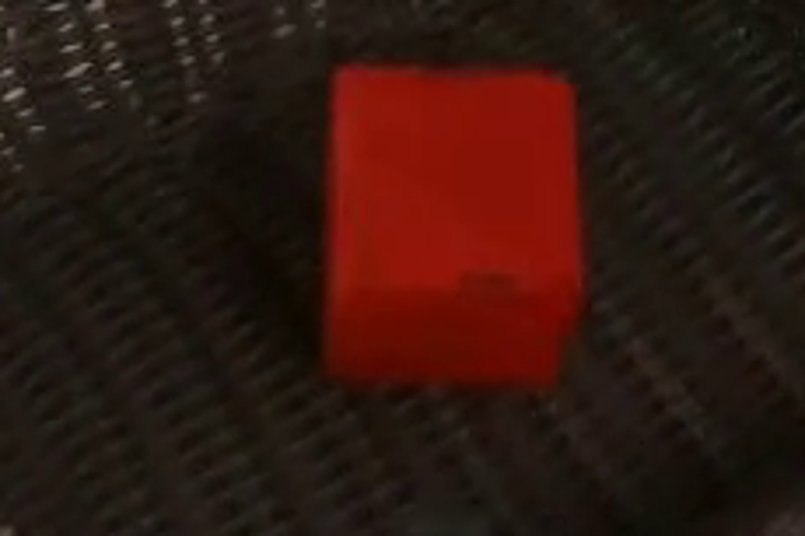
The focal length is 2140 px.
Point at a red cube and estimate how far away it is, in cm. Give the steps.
Location: (456, 236)
Endpoints: (452, 381), (459, 70)
Apparent size = sqrt((459 - 452)^2 + (381 - 70)^2) = 311 px
Actual size: about 6.5 cm
Depth = focal length * actual size / apparent size = 2140 * 6.5 / 311 = 44.7 cm
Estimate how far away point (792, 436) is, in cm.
45.8
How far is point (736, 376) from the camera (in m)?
0.464
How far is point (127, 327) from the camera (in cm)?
45.7
